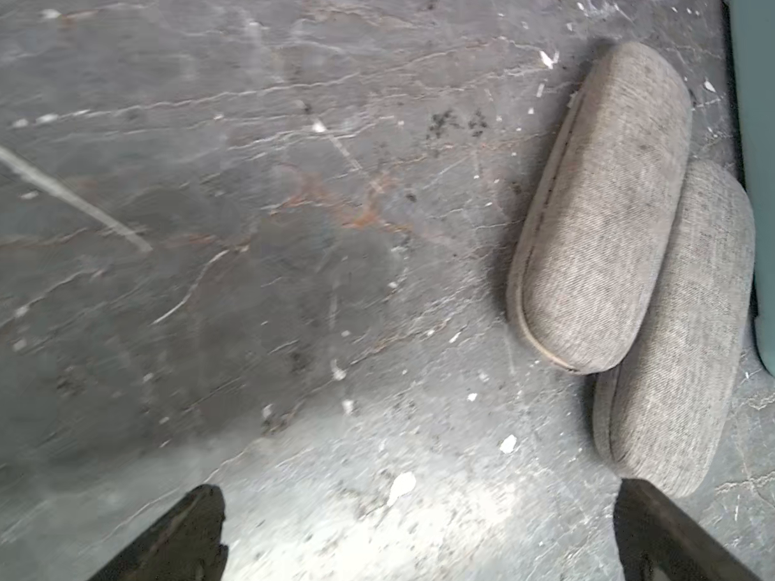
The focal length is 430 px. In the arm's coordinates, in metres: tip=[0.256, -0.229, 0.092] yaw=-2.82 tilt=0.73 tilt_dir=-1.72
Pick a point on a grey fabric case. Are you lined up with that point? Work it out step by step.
Grey fabric case: pixel (592, 245)
Spot straight below the gripper: (346, 444)
Offset right in the picture ~ 0.092 m
Offset up in the picture ~ 0.074 m
Picture right, in the arm's axes = (cos(yaw), sin(yaw)) = (cos(-2.82), sin(-2.82)) = (-0.949, -0.316)
Picture up, in the arm's axes = (-sin(yaw), cos(yaw)) = (0.316, -0.949)
Move = offset right * picture right + offset up * picture up = 0.092 * (-0.949, -0.316) + 0.074 * (0.316, -0.949) = (-0.064, -0.099) m
Goal = tip + move = (0.256, -0.229) + (-0.064, -0.099) = (0.192, -0.328) m
Length of the move = sqrt((-0.064)**2 + (-0.099)**2) = 0.118 m
Lined up (within 0.02 m)? 0.118 >= 0.02, so no
